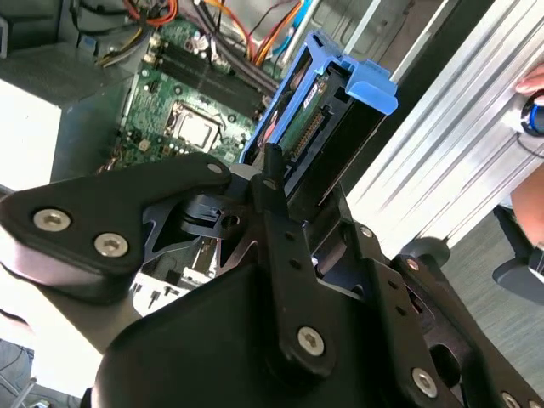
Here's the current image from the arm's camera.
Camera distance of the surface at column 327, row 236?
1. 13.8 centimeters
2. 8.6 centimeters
1.
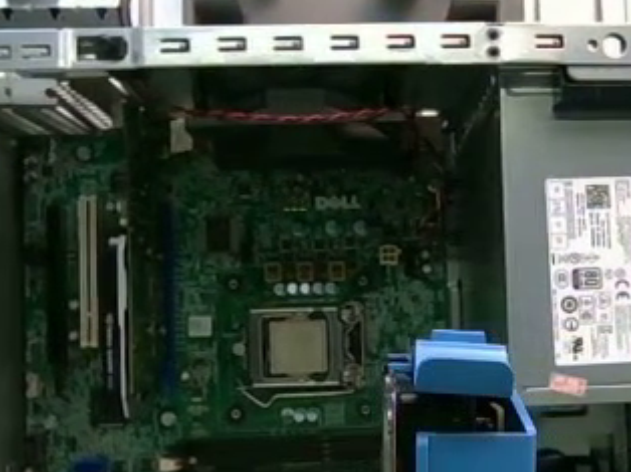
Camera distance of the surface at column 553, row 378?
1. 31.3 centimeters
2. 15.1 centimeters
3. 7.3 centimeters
1.
